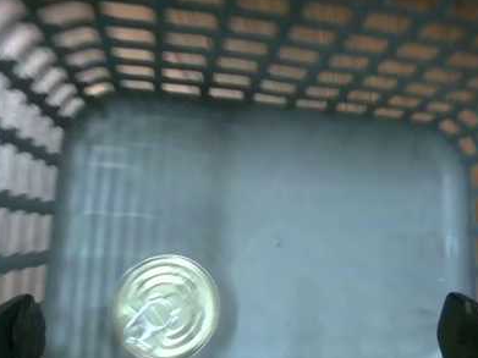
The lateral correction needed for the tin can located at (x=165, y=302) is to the left.
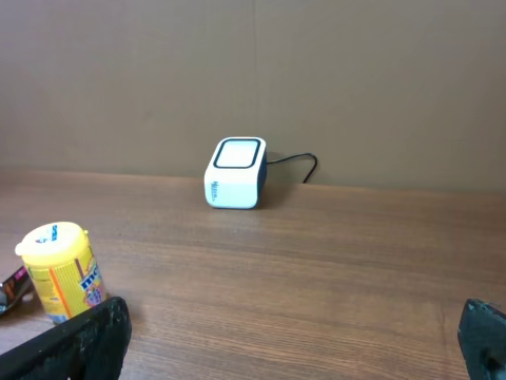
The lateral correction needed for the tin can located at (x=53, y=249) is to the left.
